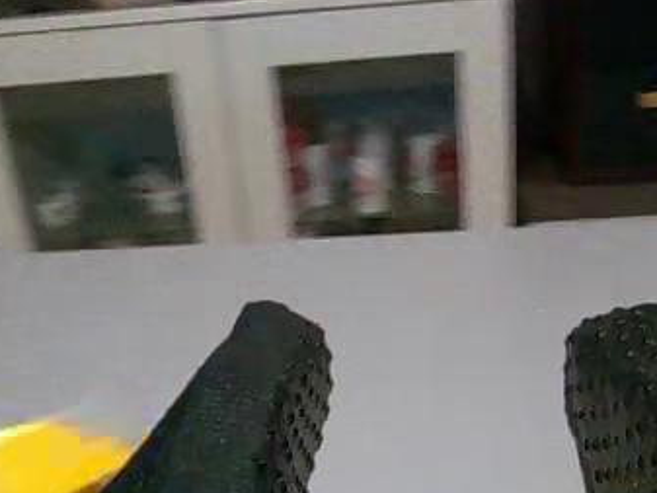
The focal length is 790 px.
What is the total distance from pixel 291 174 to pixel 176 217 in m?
0.19

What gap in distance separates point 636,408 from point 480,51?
96.2cm

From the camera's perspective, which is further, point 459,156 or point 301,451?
point 459,156

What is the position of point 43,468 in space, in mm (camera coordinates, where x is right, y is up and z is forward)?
(-103, -81, 292)

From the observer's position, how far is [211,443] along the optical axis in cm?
6.9

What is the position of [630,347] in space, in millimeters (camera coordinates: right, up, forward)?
(33, -11, 83)

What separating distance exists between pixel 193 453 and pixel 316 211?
3.533ft

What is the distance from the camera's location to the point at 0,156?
3.576 feet

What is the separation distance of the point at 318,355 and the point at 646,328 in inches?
1.50

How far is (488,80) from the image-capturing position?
1.00 m

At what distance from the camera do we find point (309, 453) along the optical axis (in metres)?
0.09

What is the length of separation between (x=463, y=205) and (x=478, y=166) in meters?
0.06

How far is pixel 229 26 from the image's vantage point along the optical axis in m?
1.01

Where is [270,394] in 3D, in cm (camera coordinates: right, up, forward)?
(-0.6, -1.4, 7.5)

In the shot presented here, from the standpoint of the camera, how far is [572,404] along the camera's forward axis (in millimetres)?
102

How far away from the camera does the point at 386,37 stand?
0.99 metres

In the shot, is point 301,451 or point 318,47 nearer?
point 301,451

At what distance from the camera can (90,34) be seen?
3.353 ft

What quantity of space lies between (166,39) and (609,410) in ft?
3.29

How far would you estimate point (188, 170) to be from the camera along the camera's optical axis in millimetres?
1106
